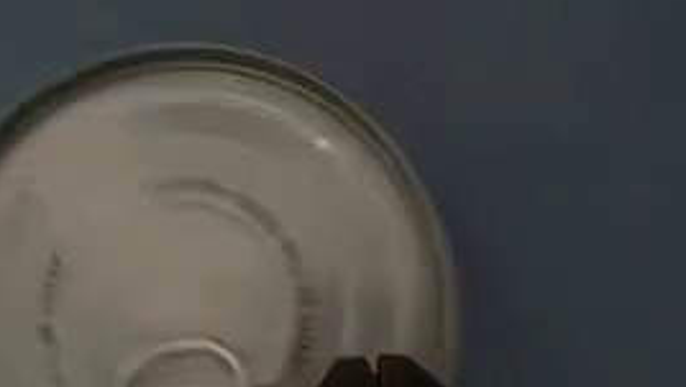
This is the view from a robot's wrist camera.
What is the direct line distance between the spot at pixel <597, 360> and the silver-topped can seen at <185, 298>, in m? around 0.084 m
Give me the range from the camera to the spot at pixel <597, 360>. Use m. around 0.163 m
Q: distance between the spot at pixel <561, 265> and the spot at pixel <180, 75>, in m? around 0.083 m
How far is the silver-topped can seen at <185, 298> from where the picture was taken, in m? around 0.123 m
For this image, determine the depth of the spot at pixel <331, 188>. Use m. around 0.127 m
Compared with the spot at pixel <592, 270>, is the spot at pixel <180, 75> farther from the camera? no
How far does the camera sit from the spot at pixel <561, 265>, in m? around 0.166 m
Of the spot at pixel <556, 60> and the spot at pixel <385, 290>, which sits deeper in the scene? the spot at pixel <556, 60>
